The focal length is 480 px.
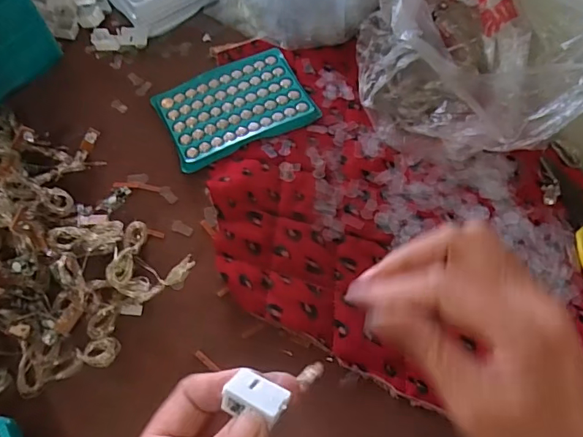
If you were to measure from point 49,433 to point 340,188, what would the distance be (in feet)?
0.898

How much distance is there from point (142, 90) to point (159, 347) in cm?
24.6

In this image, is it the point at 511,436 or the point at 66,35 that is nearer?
the point at 511,436

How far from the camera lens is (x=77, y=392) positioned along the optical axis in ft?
1.038

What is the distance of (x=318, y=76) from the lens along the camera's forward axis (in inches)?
17.47

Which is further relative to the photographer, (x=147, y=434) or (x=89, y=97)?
(x=89, y=97)

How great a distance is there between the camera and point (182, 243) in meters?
0.371

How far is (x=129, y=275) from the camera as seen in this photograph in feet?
1.108

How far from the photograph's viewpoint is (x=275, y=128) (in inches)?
16.26

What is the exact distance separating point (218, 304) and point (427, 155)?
0.208 metres

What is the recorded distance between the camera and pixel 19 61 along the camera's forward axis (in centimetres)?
42.8

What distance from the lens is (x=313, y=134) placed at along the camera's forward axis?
408mm

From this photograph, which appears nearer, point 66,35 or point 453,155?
point 453,155

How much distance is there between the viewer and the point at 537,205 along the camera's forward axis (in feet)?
1.260

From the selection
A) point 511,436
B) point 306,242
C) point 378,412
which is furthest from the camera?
point 306,242

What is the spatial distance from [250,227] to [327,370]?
11.7 centimetres

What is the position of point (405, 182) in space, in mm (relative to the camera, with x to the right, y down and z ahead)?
(91, -29, 392)

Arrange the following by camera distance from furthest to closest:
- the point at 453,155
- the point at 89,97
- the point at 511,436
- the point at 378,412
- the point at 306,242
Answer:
the point at 89,97 > the point at 453,155 > the point at 306,242 > the point at 378,412 > the point at 511,436

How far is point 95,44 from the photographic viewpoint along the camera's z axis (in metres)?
0.458

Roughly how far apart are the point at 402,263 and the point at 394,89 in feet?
0.681

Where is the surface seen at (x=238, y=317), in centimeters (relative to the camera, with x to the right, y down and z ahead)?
(-3.9, 7.2, 34.6)

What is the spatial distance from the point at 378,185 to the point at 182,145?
16.7 centimetres

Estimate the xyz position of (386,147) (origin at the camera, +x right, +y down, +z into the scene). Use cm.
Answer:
(7.9, -6.0, 40.6)
